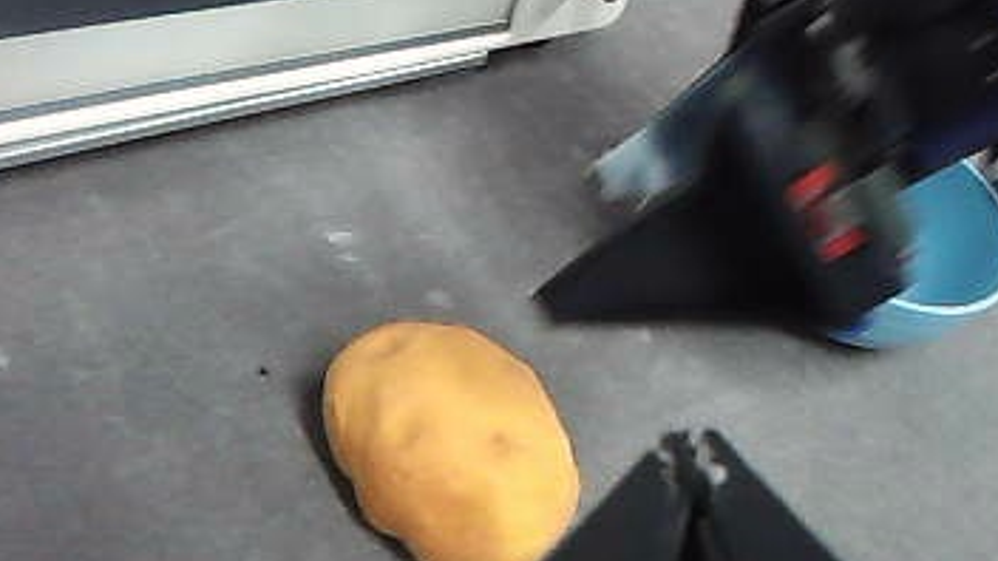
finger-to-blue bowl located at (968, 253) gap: 448 millimetres
